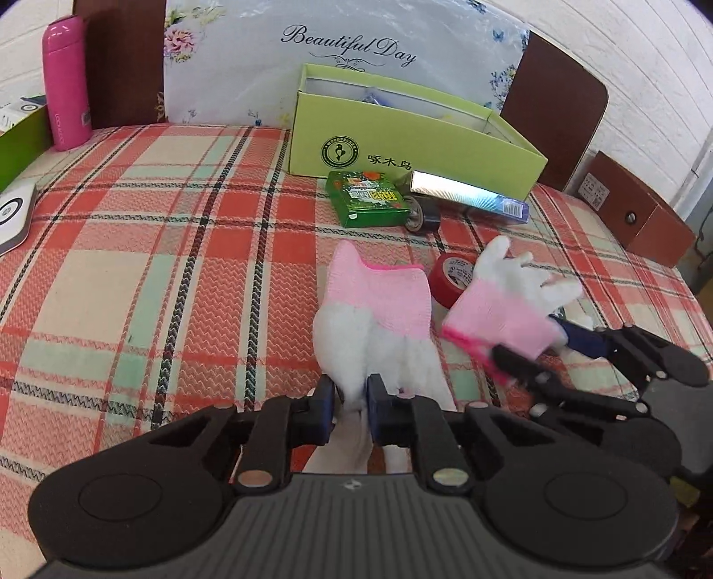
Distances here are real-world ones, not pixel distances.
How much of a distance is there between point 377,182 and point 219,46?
0.915ft

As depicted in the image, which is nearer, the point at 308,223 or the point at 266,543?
the point at 266,543

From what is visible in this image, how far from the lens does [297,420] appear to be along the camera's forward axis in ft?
0.30

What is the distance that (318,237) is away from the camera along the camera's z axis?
10.23 inches

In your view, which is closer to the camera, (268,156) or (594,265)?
(268,156)

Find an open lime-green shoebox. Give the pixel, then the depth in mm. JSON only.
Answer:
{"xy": [415, 147], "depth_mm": 291}

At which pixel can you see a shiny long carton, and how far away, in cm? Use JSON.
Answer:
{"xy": [468, 196], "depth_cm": 30.1}

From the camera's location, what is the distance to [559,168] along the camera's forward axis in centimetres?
48.1

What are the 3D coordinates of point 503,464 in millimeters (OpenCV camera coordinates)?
(33, 35, 60)

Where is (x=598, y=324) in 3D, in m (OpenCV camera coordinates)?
(0.266, 0.025, 0.285)

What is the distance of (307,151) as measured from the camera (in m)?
0.29

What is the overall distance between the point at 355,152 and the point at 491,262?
16.1cm

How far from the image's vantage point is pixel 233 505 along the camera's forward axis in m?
0.05

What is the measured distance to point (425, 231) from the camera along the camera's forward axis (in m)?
0.28

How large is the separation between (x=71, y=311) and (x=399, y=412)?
21.3 centimetres

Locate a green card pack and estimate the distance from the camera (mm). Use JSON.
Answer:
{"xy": [368, 198], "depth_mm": 277}

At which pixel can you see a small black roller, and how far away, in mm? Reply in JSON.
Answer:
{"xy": [421, 218], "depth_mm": 271}

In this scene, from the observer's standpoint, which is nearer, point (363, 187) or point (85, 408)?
point (85, 408)

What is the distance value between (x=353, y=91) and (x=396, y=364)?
37.0cm

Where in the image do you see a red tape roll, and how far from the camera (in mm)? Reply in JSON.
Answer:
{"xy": [452, 279], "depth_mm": 239}

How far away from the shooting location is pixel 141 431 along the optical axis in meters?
0.14

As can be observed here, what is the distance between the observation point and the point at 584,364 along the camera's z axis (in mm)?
242

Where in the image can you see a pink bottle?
[67, 85]
